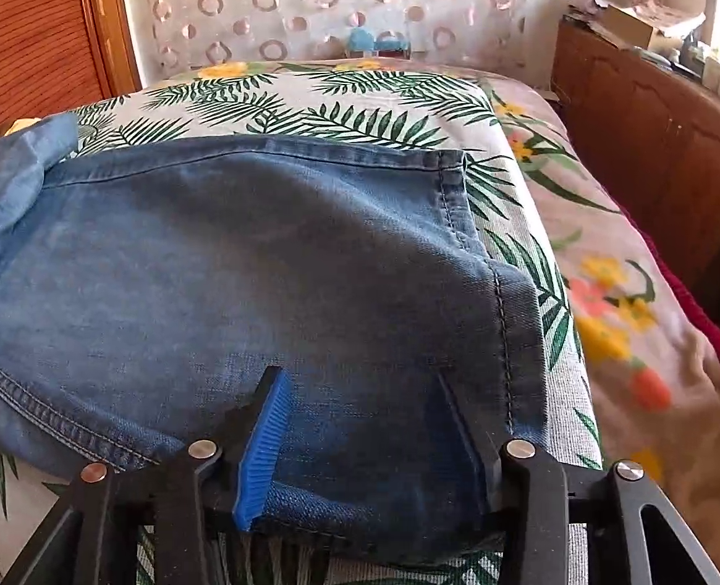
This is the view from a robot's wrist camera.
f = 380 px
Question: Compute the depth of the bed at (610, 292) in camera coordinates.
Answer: ~49.4 centimeters.

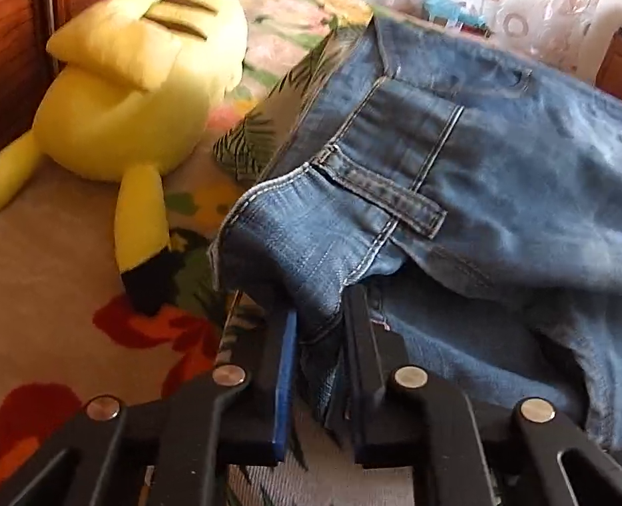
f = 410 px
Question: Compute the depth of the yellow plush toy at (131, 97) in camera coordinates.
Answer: ~37.9 centimeters.

